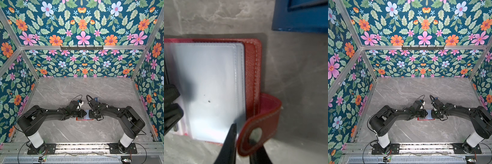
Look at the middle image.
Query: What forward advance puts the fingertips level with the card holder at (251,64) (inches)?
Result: 0.5
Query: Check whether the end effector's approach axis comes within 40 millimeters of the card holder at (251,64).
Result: no
